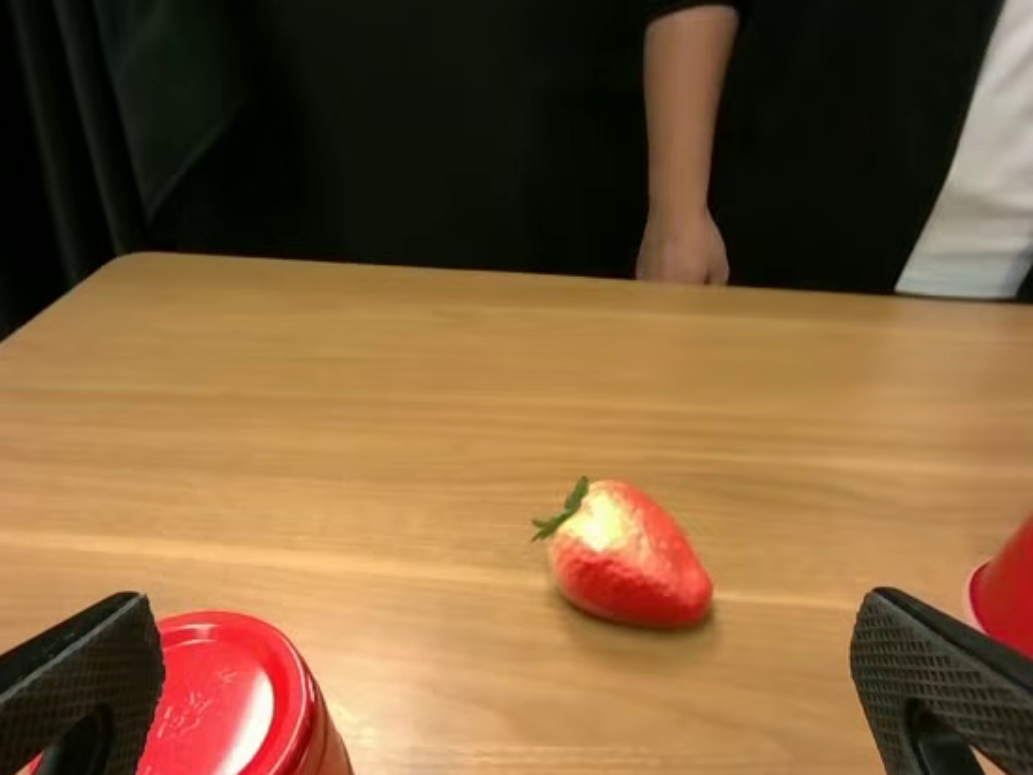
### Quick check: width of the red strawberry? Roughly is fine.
73mm

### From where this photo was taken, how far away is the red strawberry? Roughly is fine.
312mm

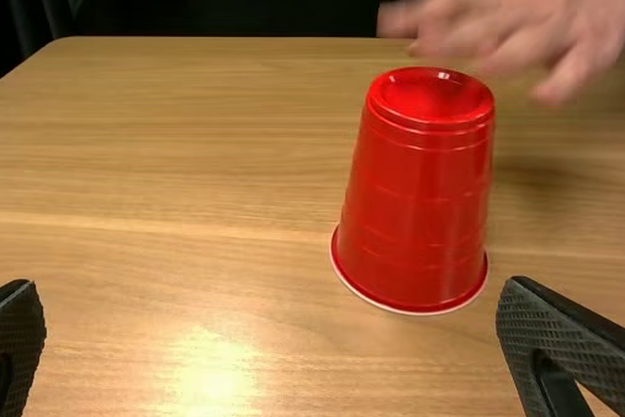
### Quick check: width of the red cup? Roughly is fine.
71mm

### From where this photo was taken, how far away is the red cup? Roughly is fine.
247mm

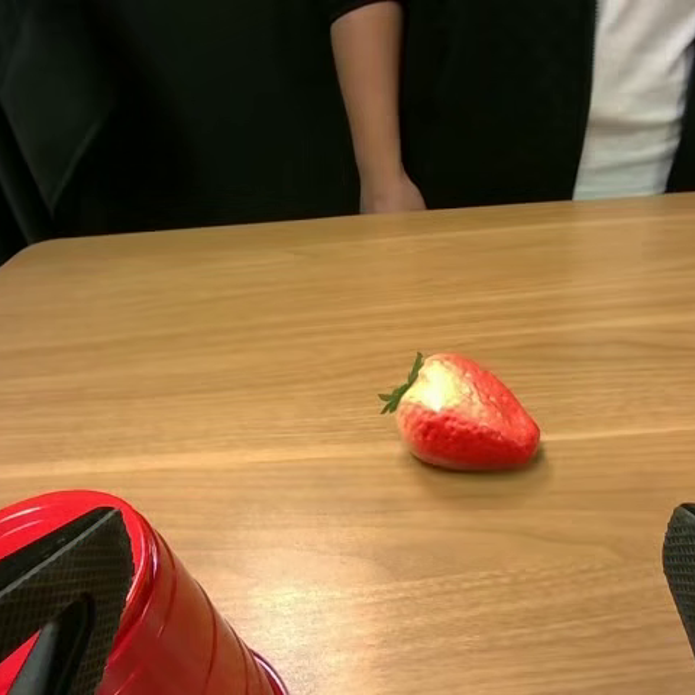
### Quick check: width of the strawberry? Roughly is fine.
69mm

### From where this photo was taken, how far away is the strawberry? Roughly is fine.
278mm

